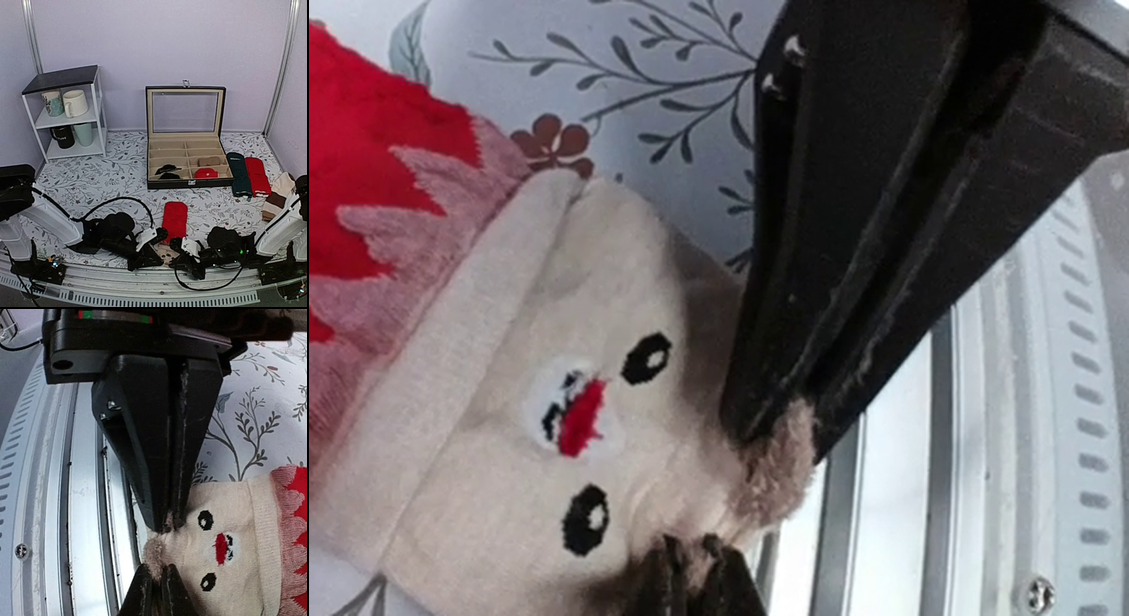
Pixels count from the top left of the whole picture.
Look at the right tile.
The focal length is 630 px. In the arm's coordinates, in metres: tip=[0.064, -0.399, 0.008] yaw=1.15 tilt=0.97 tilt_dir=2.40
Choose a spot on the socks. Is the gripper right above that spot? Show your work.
Socks: pixel (421, 320)
Where the gripper would land: (674, 572)
Error right in the picture: about -0.047 m
Error up in the picture: about 0.035 m
Picture right, in the arm's axes = (cos(yaw), sin(yaw)) = (cos(1.15), sin(1.15)) = (0.408, 0.913)
Picture up, in the arm's axes = (-sin(yaw), cos(yaw)) = (-0.913, 0.408)
Move = error right * picture right + error up * picture up = -0.047 * (0.408, 0.913) + 0.035 * (-0.913, 0.408) = (-0.051, -0.029) m
Target = tip + move = (0.064, -0.399) + (-0.051, -0.029) = (0.013, -0.428) m
Distance to move = sqrt((-0.051)^2 + (-0.029)^2) = 0.059 m
Lined up (within 0.02 m)? 0.059 >= 0.02, so no
